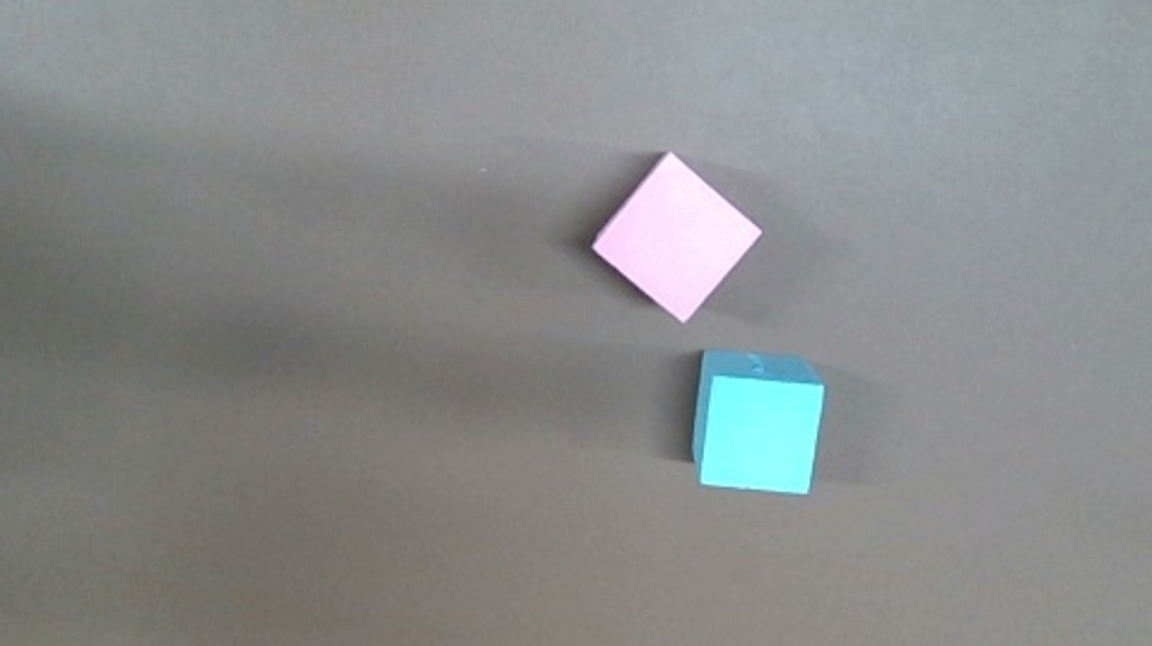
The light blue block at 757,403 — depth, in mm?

481 millimeters

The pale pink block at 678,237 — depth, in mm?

454 millimeters

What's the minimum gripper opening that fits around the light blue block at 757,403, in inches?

2.5 inches

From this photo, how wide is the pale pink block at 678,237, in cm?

5.9 centimeters

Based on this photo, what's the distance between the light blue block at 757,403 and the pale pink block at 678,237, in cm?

9.6 centimeters

